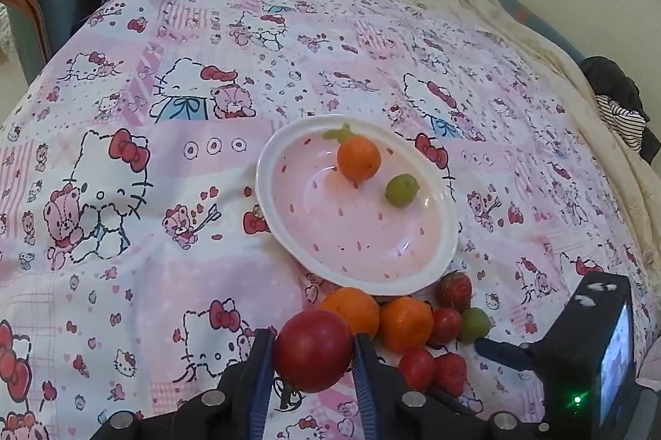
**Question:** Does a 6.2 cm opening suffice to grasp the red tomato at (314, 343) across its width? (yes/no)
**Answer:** yes

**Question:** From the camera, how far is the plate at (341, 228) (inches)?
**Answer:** 11.0 in

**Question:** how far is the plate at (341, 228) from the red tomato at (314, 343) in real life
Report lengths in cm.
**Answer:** 18.4 cm

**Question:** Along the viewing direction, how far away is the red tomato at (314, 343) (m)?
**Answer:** 0.107 m

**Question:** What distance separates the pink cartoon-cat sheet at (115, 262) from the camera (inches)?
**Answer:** 7.5 in

